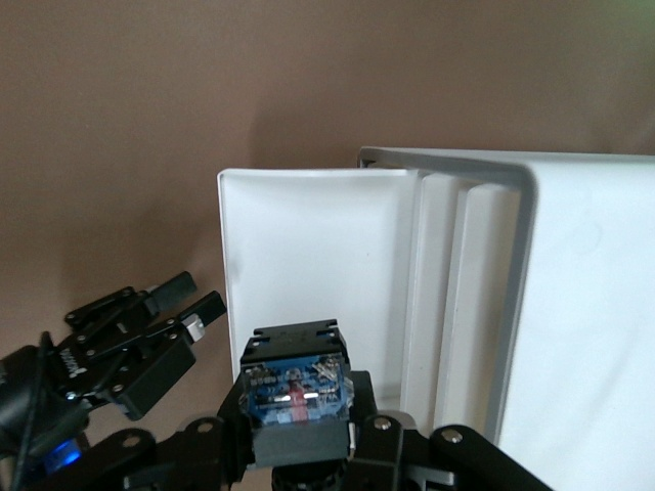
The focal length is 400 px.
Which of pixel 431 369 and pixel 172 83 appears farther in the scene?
pixel 172 83

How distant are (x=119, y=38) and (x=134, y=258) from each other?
0.213 m

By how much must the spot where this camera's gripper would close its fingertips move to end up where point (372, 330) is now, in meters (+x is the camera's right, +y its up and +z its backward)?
(0.055, -0.028, -0.252)

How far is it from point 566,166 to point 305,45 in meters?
0.308

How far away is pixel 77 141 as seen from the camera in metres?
0.377

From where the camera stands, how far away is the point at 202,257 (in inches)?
17.08

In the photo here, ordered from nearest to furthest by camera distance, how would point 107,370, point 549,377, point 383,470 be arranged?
point 383,470
point 549,377
point 107,370

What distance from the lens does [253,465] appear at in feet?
0.421

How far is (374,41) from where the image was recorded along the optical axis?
1.333 ft

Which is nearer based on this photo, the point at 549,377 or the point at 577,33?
the point at 549,377

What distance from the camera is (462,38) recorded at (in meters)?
0.423

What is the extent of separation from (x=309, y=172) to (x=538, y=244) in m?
0.172

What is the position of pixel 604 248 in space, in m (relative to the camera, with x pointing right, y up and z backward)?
(0.124, 0.000, -0.177)

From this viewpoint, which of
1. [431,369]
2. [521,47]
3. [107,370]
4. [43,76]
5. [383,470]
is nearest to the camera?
[383,470]

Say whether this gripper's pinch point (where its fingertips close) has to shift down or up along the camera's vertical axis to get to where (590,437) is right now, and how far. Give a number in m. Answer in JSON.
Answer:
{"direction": "down", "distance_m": 0.044}

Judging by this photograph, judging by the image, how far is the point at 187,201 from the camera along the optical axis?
415 mm

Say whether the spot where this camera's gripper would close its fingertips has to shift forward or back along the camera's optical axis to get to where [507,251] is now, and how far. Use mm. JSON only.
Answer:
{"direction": "forward", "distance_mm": 42}

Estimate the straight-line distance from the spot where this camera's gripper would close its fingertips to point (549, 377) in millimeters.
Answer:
122

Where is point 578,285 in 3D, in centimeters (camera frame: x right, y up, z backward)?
(11.4, -1.8, -18.0)

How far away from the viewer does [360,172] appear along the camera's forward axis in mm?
295

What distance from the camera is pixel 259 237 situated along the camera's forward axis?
1.182 feet

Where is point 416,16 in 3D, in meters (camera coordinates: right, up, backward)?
(0.089, 0.239, -0.408)

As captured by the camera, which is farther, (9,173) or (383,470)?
(9,173)

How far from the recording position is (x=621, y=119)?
0.492 meters

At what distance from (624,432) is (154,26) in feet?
1.552

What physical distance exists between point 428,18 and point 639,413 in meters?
0.390
